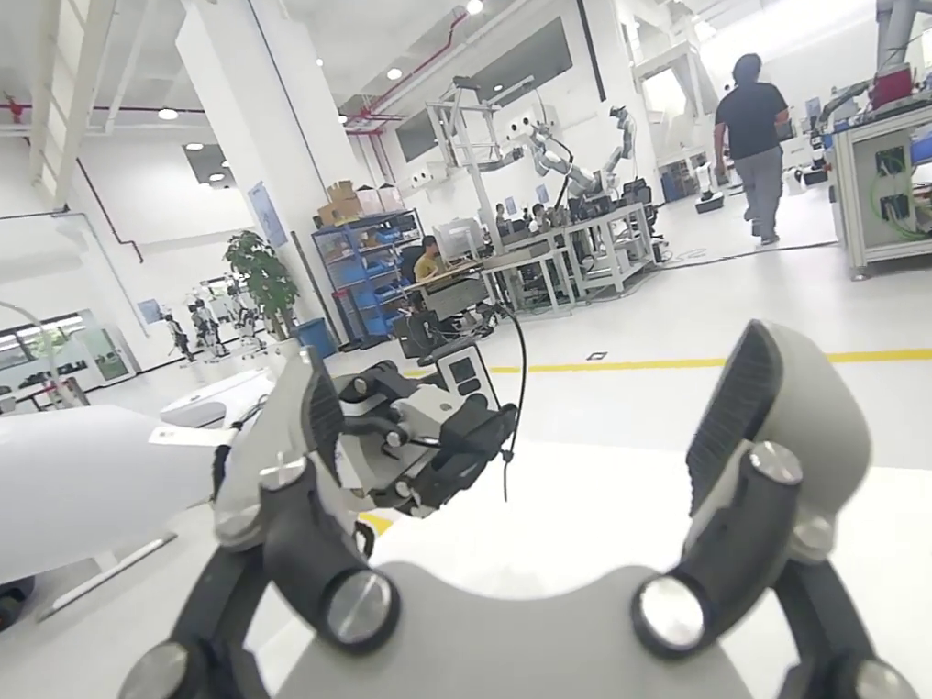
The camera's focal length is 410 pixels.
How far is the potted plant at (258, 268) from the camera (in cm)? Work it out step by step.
Actual span ≈ 121.3 cm
Opposite edges: (236, 234), (292, 320)
Span in pixels = √((292 − 236)² + (320 − 234)²) = 103 px
Distance from the camera = focal length × actual span ÷ span in pixels = 410 × 121.3 ÷ 103 = 482.8 cm
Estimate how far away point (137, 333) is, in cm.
573.9
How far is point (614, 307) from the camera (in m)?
3.64
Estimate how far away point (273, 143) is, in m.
4.51
